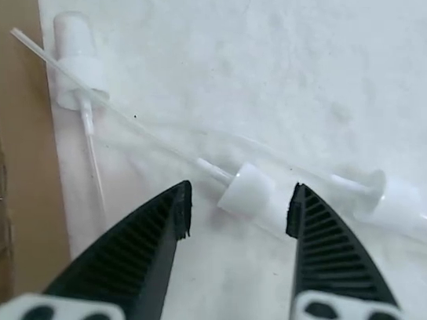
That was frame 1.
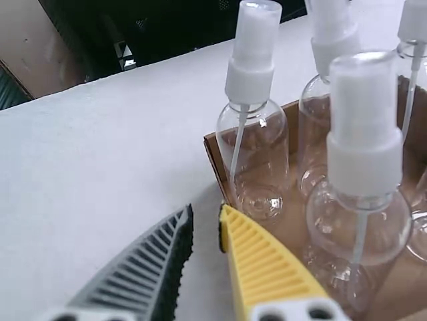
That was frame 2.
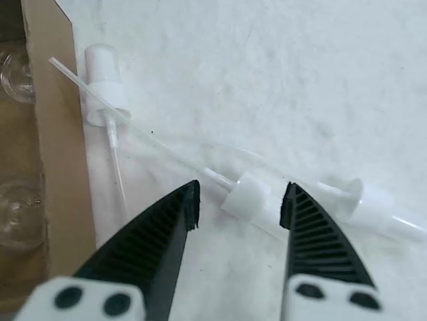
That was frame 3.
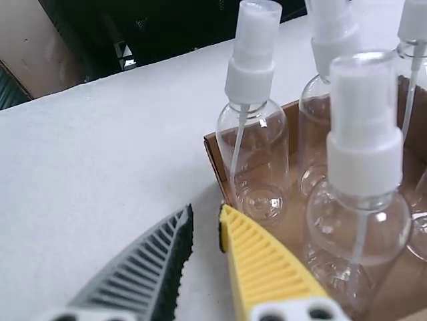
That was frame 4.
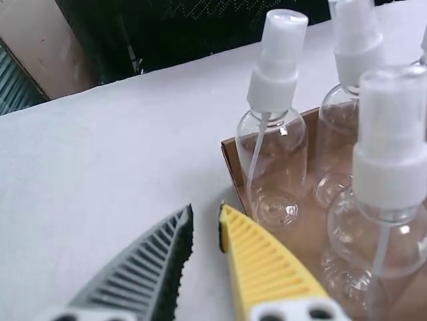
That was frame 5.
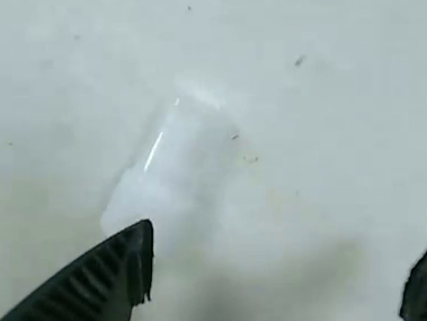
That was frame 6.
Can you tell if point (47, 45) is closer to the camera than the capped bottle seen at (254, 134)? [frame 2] no
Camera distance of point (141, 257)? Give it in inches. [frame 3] 3.6 inches
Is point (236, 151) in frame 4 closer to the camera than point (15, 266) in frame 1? no
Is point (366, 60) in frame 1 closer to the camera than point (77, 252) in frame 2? yes
